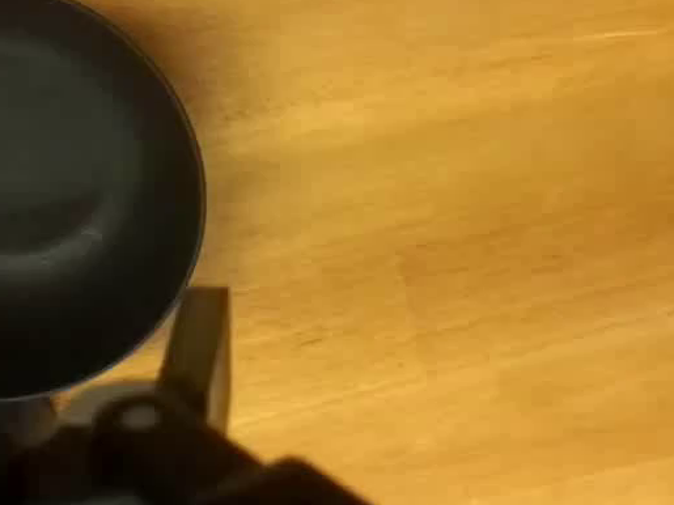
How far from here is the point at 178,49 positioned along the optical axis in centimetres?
41.0

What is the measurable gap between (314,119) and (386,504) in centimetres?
21.3

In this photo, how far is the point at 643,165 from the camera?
1.522ft

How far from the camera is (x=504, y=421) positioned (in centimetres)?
50.5

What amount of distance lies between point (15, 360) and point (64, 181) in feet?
0.265

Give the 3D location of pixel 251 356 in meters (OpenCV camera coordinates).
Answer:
(-0.042, 0.051, 0.469)

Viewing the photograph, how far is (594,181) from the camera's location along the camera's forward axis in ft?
1.519

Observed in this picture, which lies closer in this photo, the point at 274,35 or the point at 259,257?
the point at 274,35

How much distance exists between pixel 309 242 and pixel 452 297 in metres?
0.078

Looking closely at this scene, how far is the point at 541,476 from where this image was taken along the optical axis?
20.51 inches

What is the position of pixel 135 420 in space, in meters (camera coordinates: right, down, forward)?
(-0.024, 0.020, 0.113)

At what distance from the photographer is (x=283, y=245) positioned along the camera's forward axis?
45.1 centimetres

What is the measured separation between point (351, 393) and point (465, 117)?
0.149 meters

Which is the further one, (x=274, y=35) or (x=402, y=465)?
(x=402, y=465)

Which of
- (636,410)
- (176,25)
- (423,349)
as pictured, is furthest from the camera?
(636,410)

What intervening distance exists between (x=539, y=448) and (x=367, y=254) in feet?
0.488

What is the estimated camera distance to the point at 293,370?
476mm

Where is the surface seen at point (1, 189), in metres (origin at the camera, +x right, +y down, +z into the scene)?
(-0.148, -0.028, 0.418)

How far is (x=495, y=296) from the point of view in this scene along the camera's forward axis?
478mm

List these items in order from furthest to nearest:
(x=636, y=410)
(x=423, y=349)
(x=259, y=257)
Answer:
(x=636, y=410) > (x=423, y=349) > (x=259, y=257)

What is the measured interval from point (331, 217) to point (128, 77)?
11.9 centimetres

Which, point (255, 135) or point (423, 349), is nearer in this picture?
point (255, 135)

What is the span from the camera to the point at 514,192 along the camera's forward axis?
459 mm
